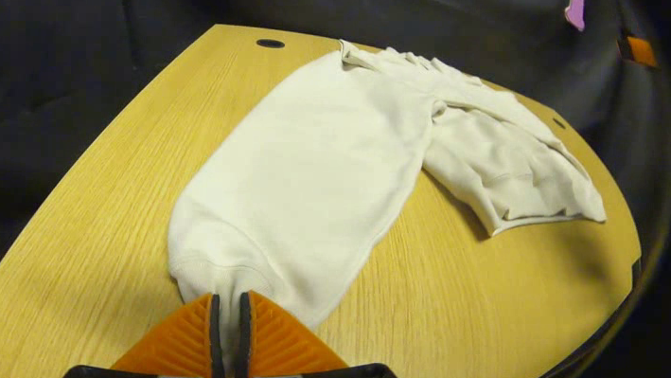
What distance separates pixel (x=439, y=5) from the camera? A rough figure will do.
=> 22 inches
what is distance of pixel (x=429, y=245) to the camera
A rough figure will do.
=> 8 inches
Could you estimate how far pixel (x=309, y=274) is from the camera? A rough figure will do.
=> 6 inches
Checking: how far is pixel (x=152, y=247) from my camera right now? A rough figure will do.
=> 6 inches
